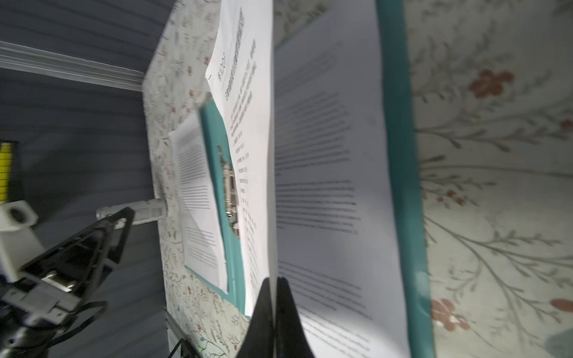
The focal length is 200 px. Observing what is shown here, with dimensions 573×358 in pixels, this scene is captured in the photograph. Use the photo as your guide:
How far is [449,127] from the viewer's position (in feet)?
0.38

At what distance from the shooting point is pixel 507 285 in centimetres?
10.2

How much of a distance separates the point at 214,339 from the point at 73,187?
0.56 m

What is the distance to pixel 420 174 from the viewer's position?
0.412ft

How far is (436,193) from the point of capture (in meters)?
0.12

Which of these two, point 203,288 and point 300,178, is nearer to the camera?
point 300,178

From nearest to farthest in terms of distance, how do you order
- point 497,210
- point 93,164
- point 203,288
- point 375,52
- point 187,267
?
point 497,210 → point 375,52 → point 203,288 → point 187,267 → point 93,164

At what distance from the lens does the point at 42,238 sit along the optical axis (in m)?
0.52

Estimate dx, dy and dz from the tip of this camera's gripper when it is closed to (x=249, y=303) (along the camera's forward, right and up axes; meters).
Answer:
(0.187, -0.036, -0.119)

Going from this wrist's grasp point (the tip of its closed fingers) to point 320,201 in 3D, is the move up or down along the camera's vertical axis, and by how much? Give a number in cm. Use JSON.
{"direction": "up", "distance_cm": 2.8}

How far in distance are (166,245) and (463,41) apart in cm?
70.2

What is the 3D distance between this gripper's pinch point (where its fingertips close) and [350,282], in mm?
99

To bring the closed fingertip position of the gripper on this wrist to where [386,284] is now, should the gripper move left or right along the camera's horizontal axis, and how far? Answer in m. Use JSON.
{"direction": "right", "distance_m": 0.080}

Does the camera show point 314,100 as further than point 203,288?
No

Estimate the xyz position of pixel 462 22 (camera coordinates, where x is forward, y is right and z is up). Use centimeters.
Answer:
(10.8, 10.0, 7.6)

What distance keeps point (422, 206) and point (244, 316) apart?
0.28 m

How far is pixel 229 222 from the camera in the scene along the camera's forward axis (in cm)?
30.0

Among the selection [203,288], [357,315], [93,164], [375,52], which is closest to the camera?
[375,52]

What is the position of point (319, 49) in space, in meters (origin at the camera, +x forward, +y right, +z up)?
(0.168, 0.036, 0.097)

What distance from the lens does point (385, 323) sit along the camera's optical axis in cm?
14.6

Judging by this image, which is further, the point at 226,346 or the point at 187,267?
the point at 187,267

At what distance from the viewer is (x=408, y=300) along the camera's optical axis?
0.13 meters

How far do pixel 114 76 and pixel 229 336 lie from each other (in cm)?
77.5

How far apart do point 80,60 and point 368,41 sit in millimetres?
808

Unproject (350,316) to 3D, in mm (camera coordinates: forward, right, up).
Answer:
(167, 62, -110)

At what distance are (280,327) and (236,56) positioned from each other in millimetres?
143

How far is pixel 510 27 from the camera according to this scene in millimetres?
97
